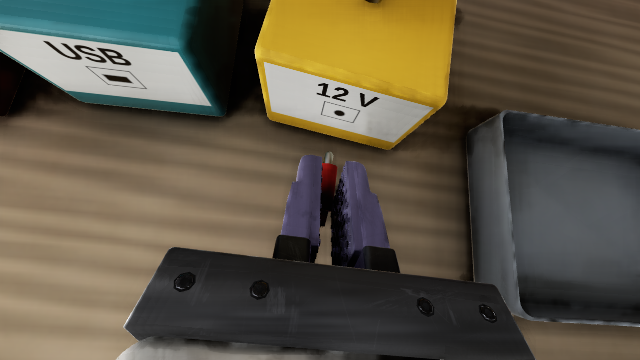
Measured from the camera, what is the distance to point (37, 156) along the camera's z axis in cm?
17.4

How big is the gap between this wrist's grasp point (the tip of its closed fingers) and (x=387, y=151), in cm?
9.9

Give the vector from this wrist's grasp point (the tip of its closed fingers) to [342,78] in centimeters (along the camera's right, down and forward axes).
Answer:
(0.8, -5.8, -0.3)

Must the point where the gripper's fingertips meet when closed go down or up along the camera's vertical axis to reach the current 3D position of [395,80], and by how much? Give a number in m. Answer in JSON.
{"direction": "up", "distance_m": 0.057}

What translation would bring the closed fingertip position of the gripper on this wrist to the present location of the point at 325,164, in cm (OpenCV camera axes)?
(-0.1, -1.2, 0.7)

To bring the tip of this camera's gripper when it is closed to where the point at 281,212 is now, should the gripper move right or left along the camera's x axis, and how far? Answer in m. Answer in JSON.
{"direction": "left", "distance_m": 0.034}

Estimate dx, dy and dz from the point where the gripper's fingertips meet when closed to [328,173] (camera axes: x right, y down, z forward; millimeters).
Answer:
(1, -7, 6)

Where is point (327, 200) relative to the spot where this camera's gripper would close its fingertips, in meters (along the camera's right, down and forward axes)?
(0.000, 0.009, 0.003)

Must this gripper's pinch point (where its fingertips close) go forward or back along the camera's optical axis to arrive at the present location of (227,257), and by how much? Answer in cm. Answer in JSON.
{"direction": "back", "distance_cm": 6.8}

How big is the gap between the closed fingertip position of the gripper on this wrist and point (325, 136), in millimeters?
84

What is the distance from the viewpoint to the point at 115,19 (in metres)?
0.12

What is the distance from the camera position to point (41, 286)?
15.7 cm

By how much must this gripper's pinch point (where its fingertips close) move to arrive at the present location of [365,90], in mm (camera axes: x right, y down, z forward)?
(22, -53, 1)

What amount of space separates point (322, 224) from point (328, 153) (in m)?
0.04

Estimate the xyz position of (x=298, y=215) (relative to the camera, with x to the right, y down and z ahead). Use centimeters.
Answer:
(-0.8, 1.3, 8.6)

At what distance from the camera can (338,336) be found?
54 mm

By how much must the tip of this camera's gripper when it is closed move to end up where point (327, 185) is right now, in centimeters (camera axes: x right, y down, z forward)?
(0.0, 0.0, 0.4)

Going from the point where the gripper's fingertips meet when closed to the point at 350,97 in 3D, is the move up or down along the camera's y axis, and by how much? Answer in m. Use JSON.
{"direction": "up", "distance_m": 0.052}
